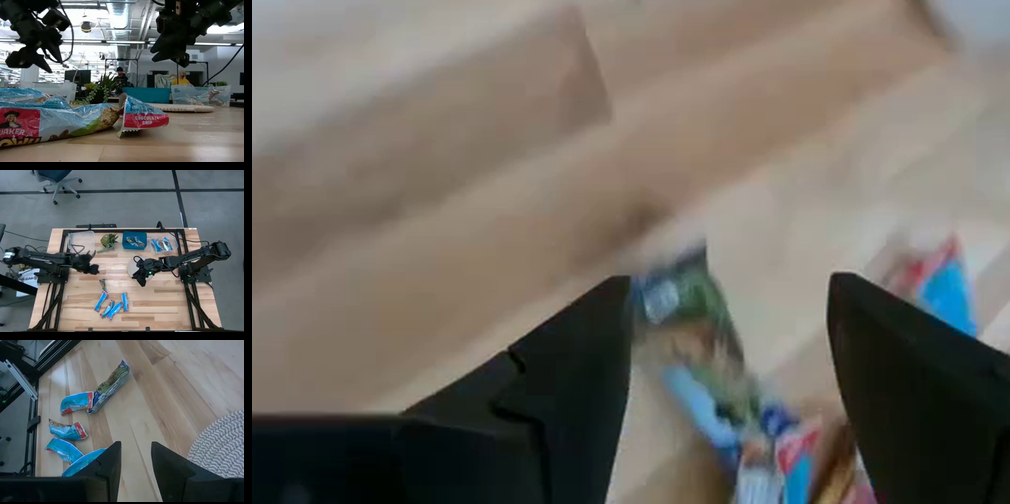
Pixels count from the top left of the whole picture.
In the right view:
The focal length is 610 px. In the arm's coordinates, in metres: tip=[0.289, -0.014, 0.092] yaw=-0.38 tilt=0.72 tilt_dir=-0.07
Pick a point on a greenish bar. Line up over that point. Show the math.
Greenish bar: at (705, 352)
Going straight down, the gripper lands at: (501, 225)
Offset right in the image: about 0.059 m
Offset up in the image: about -0.048 m
Image right, in the arm's axes = (cos(yaw), sin(yaw)) = (cos(-0.38), sin(-0.38)) = (0.929, -0.371)
Image up, in the arm's axes = (-sin(yaw), cos(yaw)) = (0.371, 0.929)
Move = offset right * image right + offset up * image up = 0.059 * (0.929, -0.371) + (-0.048) * (0.371, 0.929) = (0.037, -0.066) m
Target = tip + move = (0.289, -0.014) + (0.037, -0.066) = (0.326, -0.080) m
Distance to move = sqrt(0.037^2 + (-0.066)^2) = 0.076 m
Lined up already (within 0.02 m)? 0.076 >= 0.02, so no
